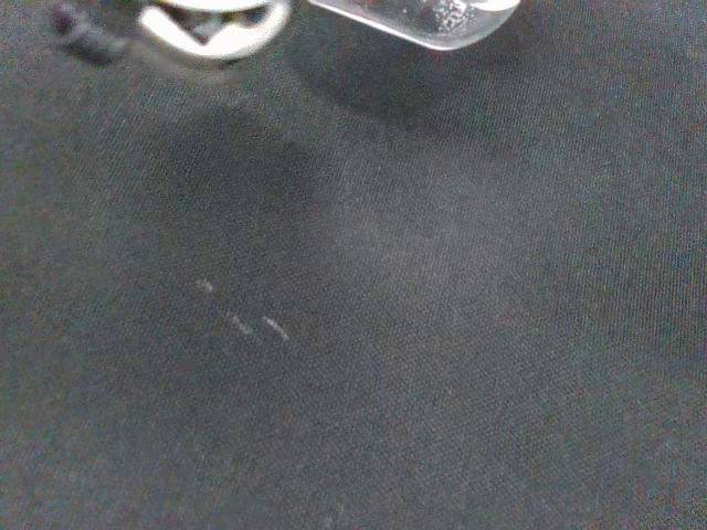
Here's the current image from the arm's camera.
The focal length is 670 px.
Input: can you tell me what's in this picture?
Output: a dark, finely woven surface with a few pale marks on it, plus a white rounded part and a clear rounded piece poking in at the top.
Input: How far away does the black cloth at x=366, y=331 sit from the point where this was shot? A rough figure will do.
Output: 13 cm
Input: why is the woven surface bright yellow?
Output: it isn't, it's dark grey or black
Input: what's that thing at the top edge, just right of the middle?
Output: a clear, rounded transparent piece
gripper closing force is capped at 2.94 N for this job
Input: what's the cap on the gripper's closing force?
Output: 2.94 N
